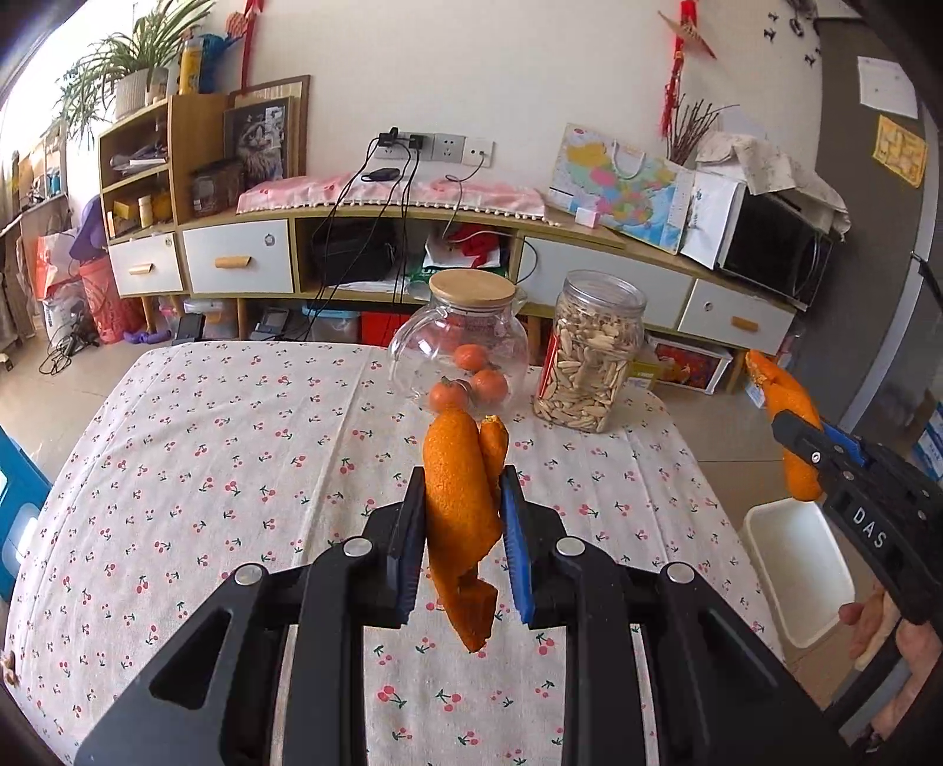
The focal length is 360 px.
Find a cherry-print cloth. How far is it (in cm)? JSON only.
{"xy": [224, 456], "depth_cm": 28.9}
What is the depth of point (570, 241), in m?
0.771
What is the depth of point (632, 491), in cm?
31.6
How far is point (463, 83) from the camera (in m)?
0.750
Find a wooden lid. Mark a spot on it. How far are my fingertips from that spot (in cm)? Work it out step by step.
Where the fingertips would meet: pixel (463, 484), depth ~ 13.1 cm
Wooden lid: pixel (470, 288), depth ~ 33.3 cm
Forward = object depth - fingertip depth = 33.3 - 13.1 = 20.2 cm
Right of the fingertips ~ 0.6 cm
Down from the fingertips ~ -13.0 cm
Total distance = sqrt(forward**2 + right**2 + down**2) = sqrt(20.2**2 + 0.6**2 + (-13.0)**2) = 24.0 cm
